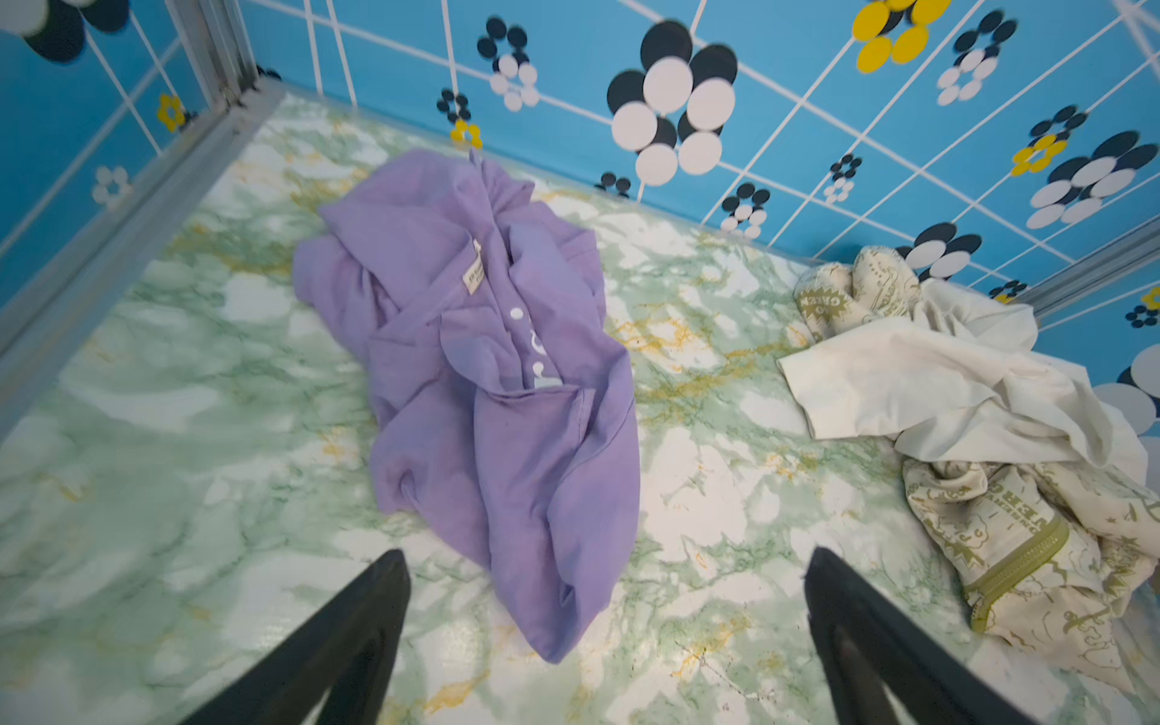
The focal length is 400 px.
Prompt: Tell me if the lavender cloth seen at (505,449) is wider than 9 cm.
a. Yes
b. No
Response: a

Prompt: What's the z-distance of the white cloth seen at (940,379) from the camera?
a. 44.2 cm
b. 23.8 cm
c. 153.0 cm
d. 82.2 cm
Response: a

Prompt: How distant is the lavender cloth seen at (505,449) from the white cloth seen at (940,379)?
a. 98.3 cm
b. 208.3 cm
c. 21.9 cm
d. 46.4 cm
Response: d

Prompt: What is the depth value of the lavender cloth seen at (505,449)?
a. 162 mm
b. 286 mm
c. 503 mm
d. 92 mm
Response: b

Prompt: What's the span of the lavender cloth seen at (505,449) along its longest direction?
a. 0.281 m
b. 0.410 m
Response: b

